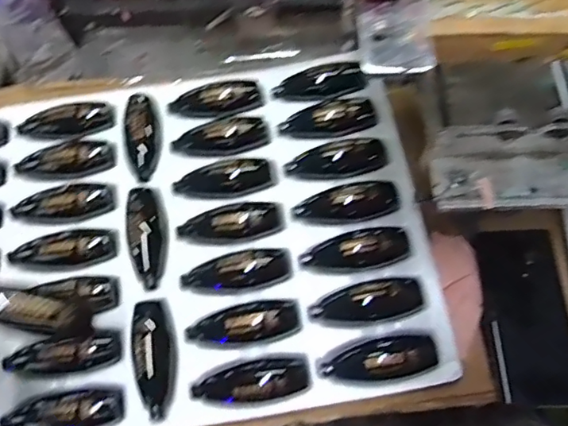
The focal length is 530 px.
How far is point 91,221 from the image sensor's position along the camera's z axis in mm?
541

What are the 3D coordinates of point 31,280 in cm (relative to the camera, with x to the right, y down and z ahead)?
(-24.0, 6.4, 50.3)

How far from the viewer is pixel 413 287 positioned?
486mm

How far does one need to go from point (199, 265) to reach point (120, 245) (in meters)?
0.081

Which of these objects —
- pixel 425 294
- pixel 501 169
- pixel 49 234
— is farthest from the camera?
pixel 49 234

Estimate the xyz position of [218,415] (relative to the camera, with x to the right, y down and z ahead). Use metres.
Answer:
(-0.059, 0.180, 0.470)

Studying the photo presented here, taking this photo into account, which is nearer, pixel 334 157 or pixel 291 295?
pixel 291 295

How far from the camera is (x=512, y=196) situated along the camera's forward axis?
38.4 centimetres

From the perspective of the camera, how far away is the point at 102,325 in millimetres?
494

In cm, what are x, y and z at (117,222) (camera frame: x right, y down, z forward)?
(-16.7, 1.0, 53.2)

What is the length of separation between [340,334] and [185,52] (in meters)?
0.418

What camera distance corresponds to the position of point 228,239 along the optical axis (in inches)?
20.60

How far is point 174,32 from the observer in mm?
674

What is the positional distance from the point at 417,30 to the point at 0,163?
0.489 m

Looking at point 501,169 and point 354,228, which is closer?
point 501,169

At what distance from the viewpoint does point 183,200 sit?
54.2cm

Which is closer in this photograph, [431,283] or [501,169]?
[501,169]

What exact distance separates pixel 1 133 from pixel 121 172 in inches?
5.94

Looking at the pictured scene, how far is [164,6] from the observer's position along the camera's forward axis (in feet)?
1.999

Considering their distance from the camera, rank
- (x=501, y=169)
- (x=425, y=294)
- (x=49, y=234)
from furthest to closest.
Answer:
(x=49, y=234) > (x=425, y=294) > (x=501, y=169)

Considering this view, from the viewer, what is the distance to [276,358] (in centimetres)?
48.2

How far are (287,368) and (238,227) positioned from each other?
0.139 meters

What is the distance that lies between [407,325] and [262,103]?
0.286 meters
